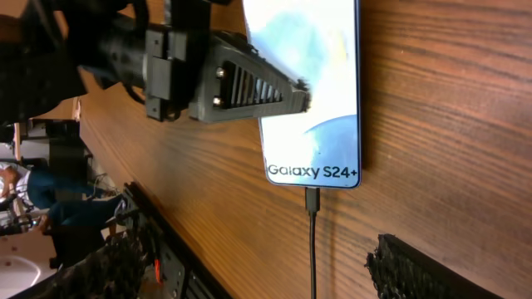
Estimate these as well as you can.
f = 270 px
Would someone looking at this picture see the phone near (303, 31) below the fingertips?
No.
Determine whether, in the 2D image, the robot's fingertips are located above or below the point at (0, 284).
The robot's fingertips appear above the point at (0, 284) in the 2D image.
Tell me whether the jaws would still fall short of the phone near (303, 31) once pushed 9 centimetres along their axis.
Yes
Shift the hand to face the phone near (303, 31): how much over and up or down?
Approximately 2.7 centimetres to the right and 6.7 centimetres up.
